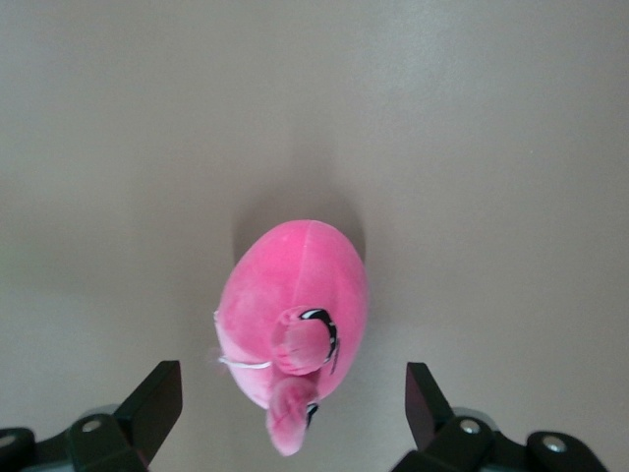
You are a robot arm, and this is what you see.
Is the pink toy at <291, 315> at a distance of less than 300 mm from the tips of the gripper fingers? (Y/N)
Y
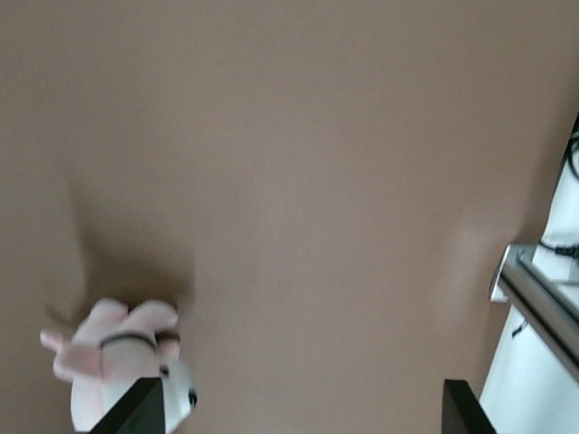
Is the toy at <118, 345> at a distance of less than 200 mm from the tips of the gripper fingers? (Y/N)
N
